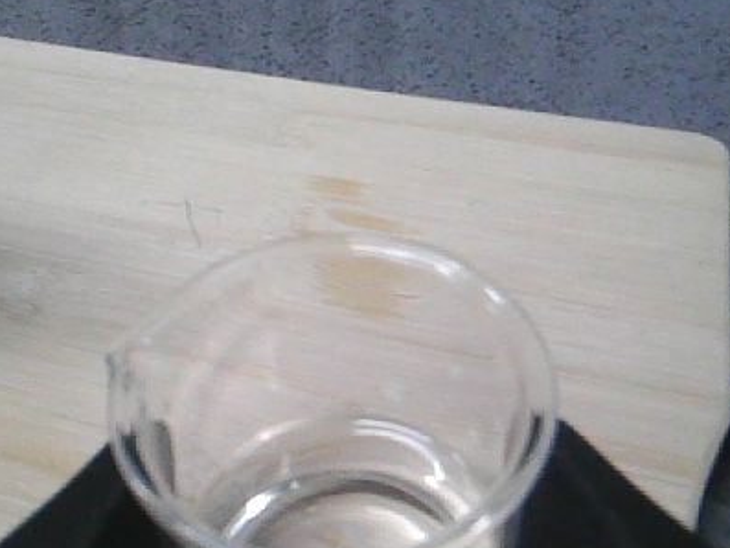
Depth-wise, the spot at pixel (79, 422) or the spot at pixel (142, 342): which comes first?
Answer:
the spot at pixel (142, 342)
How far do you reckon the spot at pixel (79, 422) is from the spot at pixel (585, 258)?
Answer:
11.5 cm
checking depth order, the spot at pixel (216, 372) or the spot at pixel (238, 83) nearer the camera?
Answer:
the spot at pixel (216, 372)
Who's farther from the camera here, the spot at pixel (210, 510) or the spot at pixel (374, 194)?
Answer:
the spot at pixel (374, 194)
